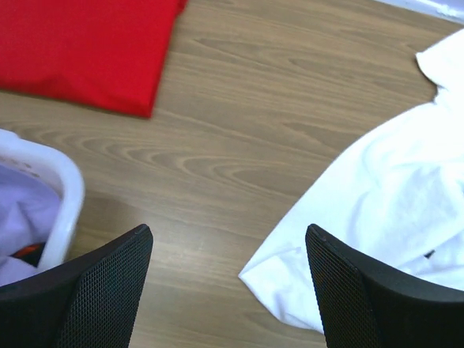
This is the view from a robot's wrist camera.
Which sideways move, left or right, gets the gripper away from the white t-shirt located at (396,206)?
left
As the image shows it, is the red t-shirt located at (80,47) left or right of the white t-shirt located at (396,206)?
left
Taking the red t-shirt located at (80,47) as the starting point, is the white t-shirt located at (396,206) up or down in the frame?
down
